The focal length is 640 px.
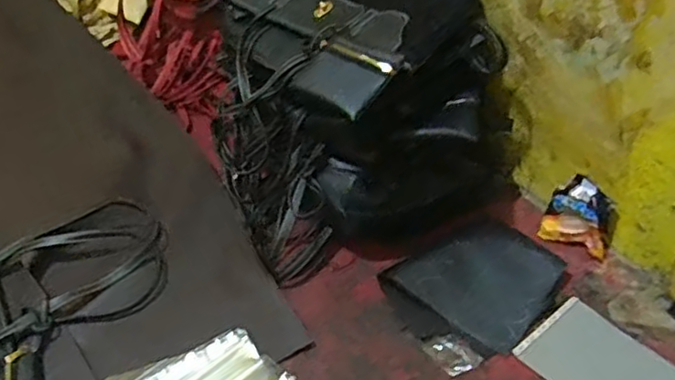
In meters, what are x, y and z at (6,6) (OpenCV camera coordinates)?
(-0.883, -0.490, 1.716)

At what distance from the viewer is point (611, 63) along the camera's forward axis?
82.4cm

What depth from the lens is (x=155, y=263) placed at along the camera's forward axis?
0.976 metres

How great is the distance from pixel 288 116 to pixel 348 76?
0.142m

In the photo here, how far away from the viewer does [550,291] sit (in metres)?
0.889

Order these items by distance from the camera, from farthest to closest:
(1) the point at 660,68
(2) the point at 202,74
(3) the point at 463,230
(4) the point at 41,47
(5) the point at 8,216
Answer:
(4) the point at 41,47, (2) the point at 202,74, (5) the point at 8,216, (3) the point at 463,230, (1) the point at 660,68

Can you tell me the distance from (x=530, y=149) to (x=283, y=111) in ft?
1.349

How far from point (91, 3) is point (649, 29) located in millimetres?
1308

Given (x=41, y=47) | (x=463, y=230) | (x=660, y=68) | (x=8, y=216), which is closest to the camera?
(x=660, y=68)

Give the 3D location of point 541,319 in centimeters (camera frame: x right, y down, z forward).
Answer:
(27.8, 17.7, 87.9)

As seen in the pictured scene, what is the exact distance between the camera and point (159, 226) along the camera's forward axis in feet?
3.328

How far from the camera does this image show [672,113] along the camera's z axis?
30.58 inches

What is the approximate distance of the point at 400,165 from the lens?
896 mm

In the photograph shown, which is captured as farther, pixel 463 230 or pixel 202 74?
pixel 202 74

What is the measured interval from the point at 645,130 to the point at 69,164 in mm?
983

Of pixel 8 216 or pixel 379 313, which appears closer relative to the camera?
pixel 379 313

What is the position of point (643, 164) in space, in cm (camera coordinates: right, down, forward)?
(40.9, -3.4, 86.0)

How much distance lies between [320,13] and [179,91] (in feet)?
1.698

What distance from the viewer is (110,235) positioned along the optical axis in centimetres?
101.4

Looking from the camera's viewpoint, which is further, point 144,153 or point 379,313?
point 144,153

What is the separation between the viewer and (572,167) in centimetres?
99.0

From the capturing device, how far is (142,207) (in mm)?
1045

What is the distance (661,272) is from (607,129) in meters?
0.219
